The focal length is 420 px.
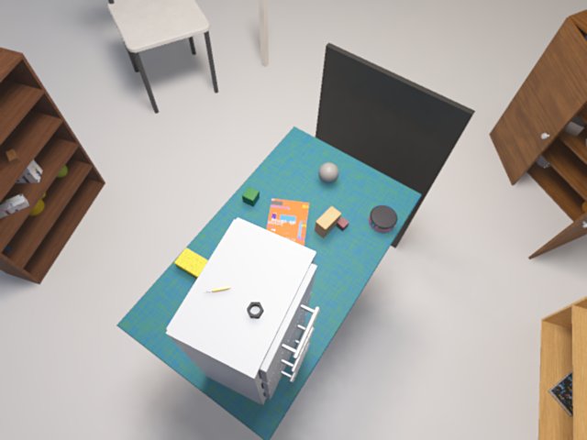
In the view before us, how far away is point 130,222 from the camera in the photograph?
2.126 meters

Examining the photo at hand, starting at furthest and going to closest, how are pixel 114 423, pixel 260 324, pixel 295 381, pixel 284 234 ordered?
pixel 114 423 > pixel 284 234 > pixel 295 381 > pixel 260 324

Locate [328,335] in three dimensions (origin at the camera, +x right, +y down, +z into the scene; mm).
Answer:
(96, 316, 1142)

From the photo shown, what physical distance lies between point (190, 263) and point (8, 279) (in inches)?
51.07

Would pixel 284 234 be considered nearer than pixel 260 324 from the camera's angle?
No

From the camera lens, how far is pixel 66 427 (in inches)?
65.83

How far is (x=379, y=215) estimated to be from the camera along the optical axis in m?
1.289

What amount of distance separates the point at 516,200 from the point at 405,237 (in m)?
0.678

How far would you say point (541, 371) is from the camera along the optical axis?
182.6cm

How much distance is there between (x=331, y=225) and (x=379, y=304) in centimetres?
84.3

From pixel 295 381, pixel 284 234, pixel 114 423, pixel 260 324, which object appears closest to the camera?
pixel 260 324

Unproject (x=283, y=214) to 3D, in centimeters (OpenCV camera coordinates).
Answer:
(-3.0, -1.6, 129.3)

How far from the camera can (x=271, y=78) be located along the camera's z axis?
2653 mm

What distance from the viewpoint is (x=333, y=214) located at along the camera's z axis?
1254 mm

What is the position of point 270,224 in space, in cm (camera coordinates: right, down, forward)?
(-7.1, 1.3, 127.6)

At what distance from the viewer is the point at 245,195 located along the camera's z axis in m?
1.304

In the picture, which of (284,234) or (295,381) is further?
(284,234)

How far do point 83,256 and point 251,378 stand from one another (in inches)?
65.24

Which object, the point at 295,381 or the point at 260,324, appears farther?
the point at 295,381

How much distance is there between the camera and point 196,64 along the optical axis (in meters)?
2.691

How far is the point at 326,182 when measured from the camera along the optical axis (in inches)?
53.42

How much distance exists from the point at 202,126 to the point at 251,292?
6.218 ft

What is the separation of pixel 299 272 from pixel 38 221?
1.656 meters
